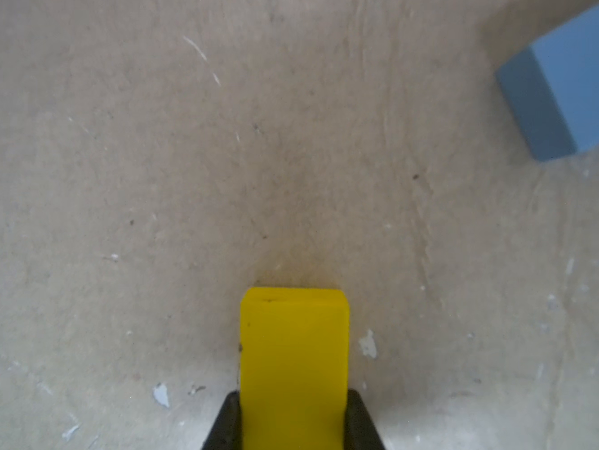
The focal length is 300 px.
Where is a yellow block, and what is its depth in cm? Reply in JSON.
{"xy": [295, 324], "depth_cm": 8.3}
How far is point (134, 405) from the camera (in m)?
0.10
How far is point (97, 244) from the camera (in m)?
0.10
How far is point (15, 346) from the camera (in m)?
0.11
